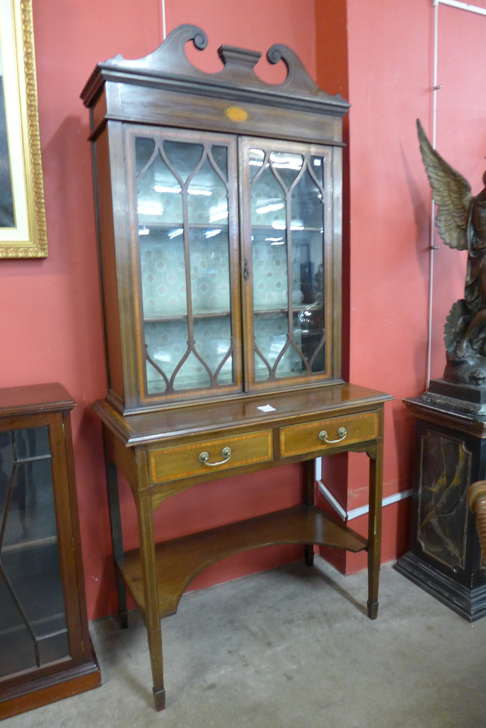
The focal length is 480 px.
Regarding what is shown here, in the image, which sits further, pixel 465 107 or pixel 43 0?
pixel 465 107

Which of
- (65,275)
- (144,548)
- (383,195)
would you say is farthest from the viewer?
(383,195)

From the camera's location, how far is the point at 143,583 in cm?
152

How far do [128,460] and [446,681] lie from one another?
4.42 ft

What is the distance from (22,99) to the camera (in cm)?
162

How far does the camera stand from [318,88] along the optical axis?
1786mm

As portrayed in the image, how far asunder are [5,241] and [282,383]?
1.12 metres

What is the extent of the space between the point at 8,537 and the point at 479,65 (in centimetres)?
286

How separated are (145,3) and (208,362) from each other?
1374 millimetres

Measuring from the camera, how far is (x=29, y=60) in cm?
160

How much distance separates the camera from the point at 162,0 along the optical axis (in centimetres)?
183

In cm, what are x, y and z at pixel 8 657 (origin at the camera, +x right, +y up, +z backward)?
(-75, -94, -155)

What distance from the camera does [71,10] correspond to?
1698mm

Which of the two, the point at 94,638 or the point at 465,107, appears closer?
the point at 94,638

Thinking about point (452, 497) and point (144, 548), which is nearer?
point (144, 548)

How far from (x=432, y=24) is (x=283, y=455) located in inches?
80.6

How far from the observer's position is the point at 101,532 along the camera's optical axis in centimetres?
196

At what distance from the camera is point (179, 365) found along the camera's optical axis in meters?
1.71

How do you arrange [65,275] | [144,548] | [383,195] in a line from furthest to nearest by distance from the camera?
[383,195] > [65,275] > [144,548]

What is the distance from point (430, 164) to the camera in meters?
2.03

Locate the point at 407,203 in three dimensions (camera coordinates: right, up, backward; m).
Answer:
(0.76, 0.74, -2.21)

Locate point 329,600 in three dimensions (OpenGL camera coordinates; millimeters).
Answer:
(380, -1040, -2119)

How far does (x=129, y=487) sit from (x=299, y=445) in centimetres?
74
